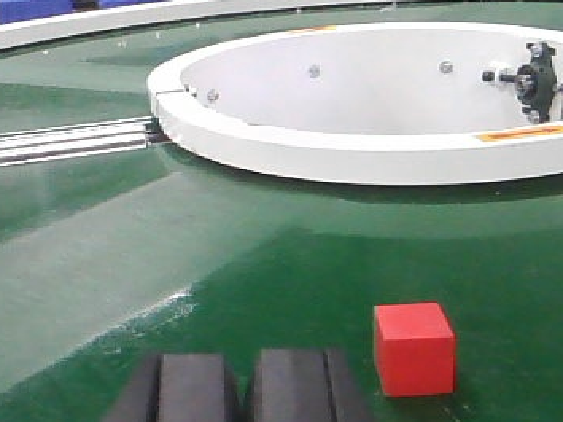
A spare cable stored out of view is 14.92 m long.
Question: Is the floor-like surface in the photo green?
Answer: Yes, it is green

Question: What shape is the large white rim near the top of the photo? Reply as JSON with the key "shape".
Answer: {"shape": "round"}

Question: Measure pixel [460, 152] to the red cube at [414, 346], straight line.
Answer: 29.6 centimeters

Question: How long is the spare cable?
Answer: The spare cable is 14.92 m long.

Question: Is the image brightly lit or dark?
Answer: Brightly lit

